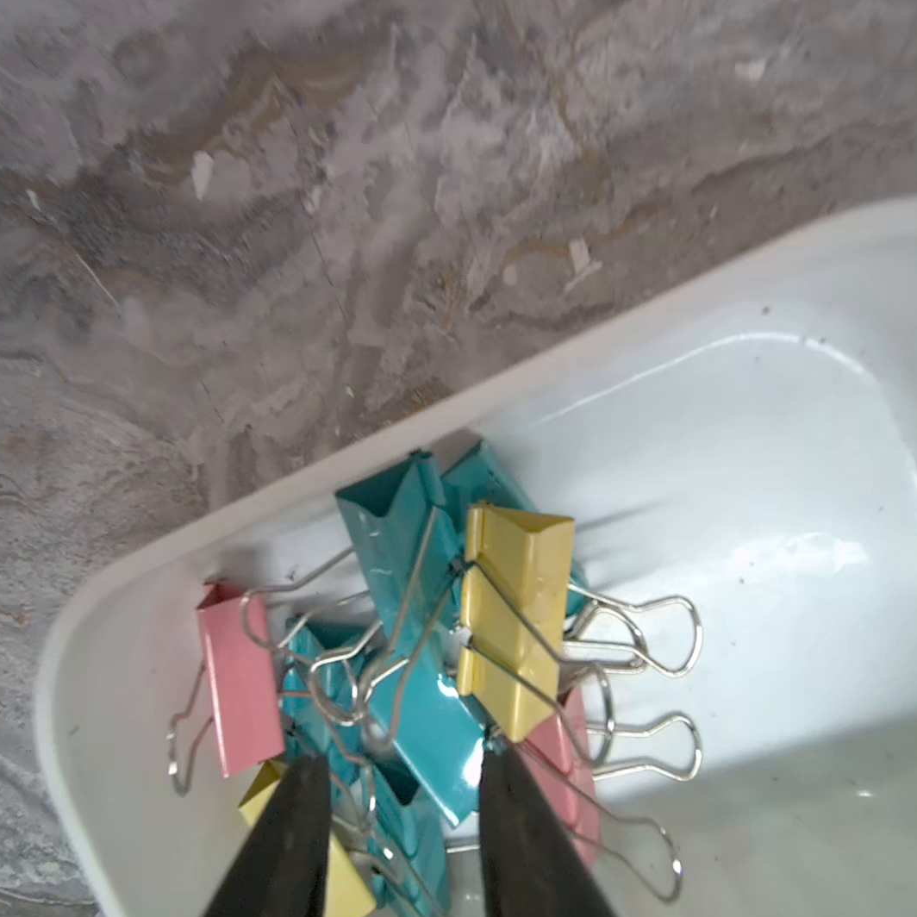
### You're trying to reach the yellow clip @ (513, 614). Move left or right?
right

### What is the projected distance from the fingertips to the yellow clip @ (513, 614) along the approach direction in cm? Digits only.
4.5

